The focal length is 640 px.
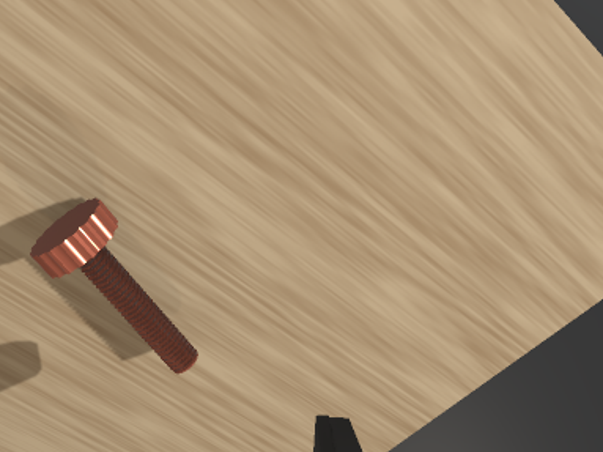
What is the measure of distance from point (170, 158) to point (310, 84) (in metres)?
0.034

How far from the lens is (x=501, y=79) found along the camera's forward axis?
0.138 meters

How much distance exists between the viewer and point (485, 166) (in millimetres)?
147

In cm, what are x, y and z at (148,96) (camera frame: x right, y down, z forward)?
(-3.2, -2.7, 13.4)

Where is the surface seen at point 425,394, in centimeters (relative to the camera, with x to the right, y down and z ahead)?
(3.4, 4.7, 17.8)

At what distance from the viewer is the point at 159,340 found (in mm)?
148

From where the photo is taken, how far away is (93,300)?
15.6 centimetres

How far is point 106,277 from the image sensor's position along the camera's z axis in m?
0.139

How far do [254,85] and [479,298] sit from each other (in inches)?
3.03

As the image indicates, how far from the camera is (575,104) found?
0.464ft

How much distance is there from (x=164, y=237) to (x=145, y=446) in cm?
7.2

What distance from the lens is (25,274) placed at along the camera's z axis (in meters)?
0.152

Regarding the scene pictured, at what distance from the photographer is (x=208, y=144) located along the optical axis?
13.9 cm

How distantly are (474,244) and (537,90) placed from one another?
1.45 inches

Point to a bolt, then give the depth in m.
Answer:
[81, 244], 0.129 m
